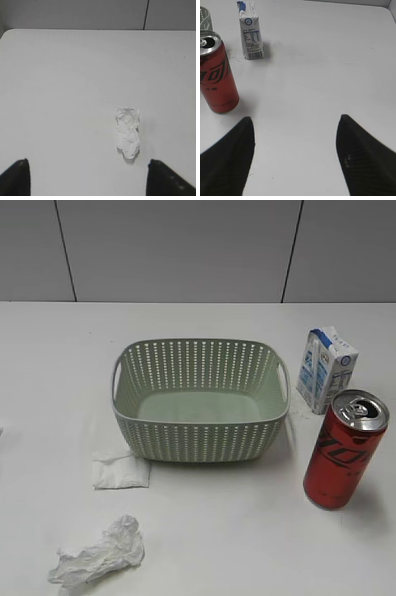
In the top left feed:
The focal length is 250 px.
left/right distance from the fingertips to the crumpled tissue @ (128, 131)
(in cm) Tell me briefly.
7.1 centimeters to the right, more or less.
